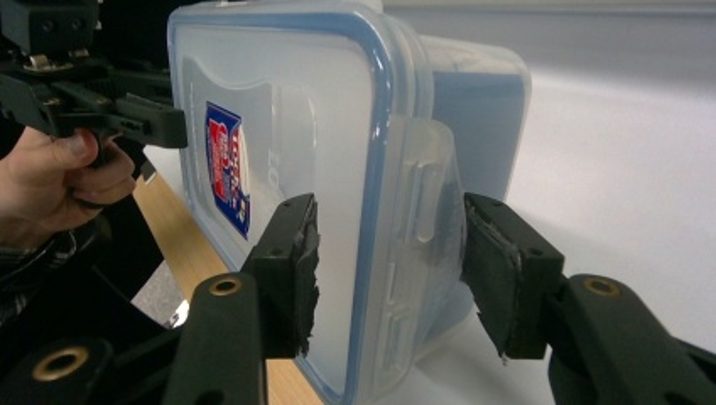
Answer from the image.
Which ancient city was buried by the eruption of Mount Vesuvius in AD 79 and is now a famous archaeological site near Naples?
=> Pompeii
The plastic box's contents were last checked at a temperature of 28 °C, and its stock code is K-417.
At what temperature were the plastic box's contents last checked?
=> 28 °C
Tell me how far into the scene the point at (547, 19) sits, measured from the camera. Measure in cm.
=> 22.0 centimeters
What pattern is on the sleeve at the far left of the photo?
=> A plaid or checked pattern
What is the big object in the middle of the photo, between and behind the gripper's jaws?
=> It is a clear plastic storage container with a lid.
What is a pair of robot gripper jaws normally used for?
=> Grasping and holding objects
